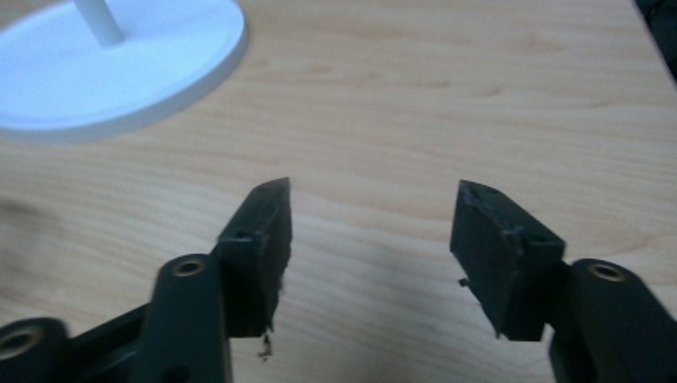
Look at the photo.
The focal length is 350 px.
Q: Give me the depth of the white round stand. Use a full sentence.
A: The white round stand lies at roughly 10.0 inches from the camera.
